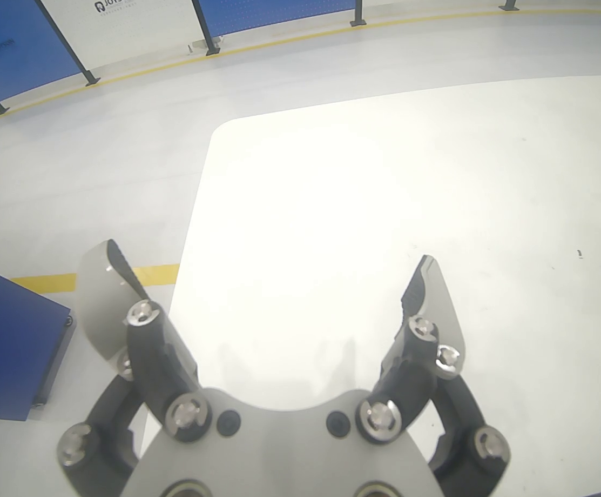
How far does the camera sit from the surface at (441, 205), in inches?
13.7
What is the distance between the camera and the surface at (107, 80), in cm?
263.5
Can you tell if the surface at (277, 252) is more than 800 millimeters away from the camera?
no
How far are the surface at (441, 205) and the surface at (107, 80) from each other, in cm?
374.8
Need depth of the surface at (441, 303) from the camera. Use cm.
10.0
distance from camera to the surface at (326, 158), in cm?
42.6
